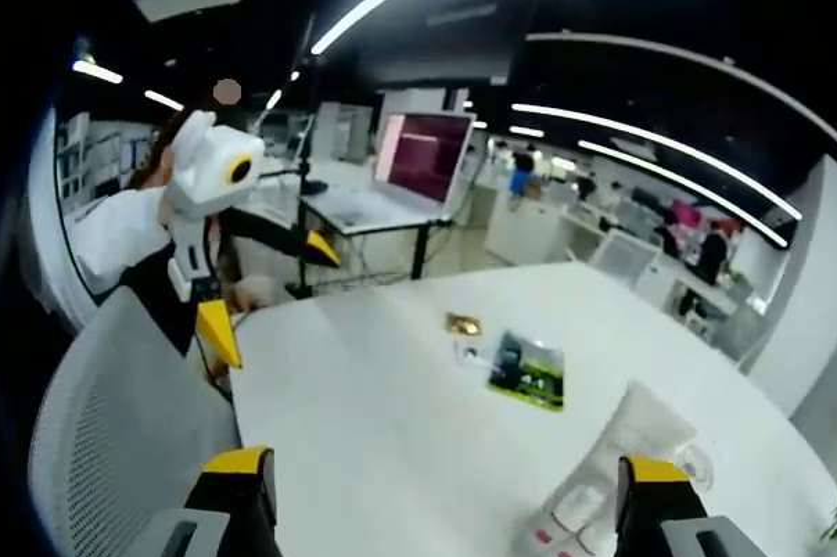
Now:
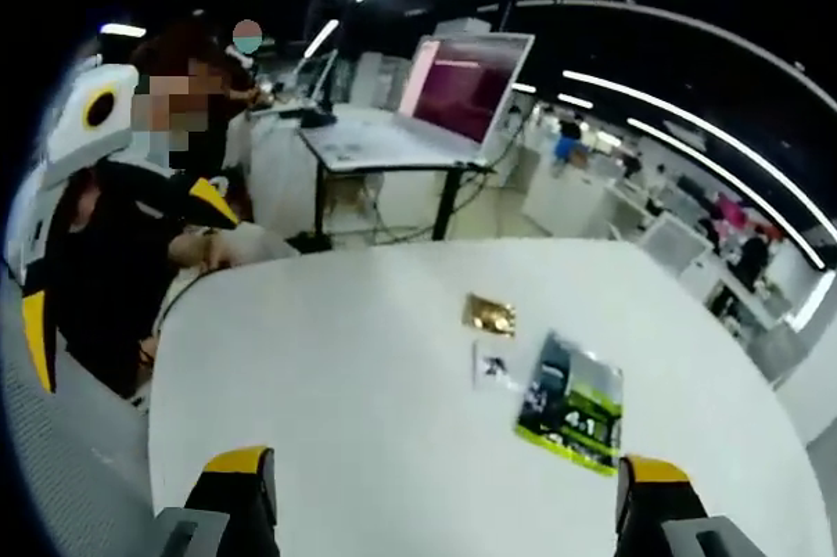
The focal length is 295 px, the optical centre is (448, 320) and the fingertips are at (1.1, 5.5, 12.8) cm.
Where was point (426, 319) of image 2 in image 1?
[421, 330]
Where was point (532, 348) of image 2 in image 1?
[494, 341]
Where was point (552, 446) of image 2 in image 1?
[516, 395]
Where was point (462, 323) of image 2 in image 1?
[444, 330]
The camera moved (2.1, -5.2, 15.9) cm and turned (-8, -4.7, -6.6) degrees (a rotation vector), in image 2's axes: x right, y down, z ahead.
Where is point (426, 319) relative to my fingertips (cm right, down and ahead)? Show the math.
Match in image 1: (421, 330)
Lens distortion: small
Without the rotation = (421, 330) rotated by (8, 4.7, 6.6) degrees = (447, 287)
Disparity in y = 287 − 319 = -32 px
Pixels from centre = 287 − 320 = -33 px
Depth = (focal length × move down − pixels from centre × move ahead) ÷ disparity = (295 × (-5.2) − (-33) × 15.9) ÷ (-32) = (-1534 − (-524.7)) ÷ (-32) = -1009.3 ÷ (-32) = 31.5 cm
Right of the camera = (x − centre x) × depth ÷ focal length = (426 − 448) × 31.5 ÷ 295 = -2.3 cm
Down from the camera = (y − centre y) × depth ÷ focal length = (319 − 320) × 31.5 ÷ 295 = -0.1 cm
From the fingertips = (right, down, depth) − fingertips = (-2.3, -0.1, 31.5) − (1.1, 5.5, 12.8) = (-3.4, -5.6, 18.7) cm
Is that point where the fingertips would close? no
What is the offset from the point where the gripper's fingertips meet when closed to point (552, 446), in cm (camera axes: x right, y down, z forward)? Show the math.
Match in image 1: (516, 395)
Lens distortion: too large to triangulate
Depth ≈ 23.4 cm
Right of the camera ≈ 9.3 cm
Down from the camera ≈ 11.3 cm
From the fingertips = (right, down, depth) − fingertips = (9.3, 11.3, 23.4) − (1.1, 5.5, 12.8) = (8.2, 5.8, 10.6) cm
Is that point where the fingertips would close? no
